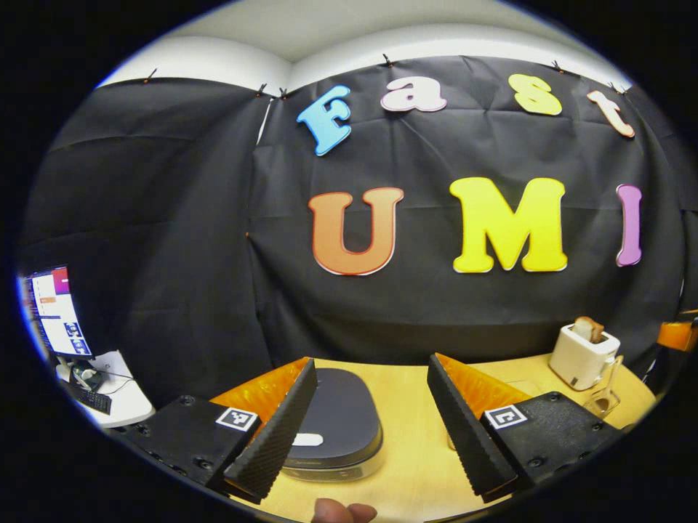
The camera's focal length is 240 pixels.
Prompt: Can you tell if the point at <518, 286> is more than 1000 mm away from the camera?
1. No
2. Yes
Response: 1

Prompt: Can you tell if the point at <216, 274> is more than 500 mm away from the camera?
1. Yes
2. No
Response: 1

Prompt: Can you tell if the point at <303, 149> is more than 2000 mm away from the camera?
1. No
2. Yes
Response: 1

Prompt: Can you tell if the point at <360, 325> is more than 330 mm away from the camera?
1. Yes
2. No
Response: 1

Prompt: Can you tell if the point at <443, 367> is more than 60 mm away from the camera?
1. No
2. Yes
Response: 2

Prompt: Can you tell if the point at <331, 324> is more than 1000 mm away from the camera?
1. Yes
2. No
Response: 2

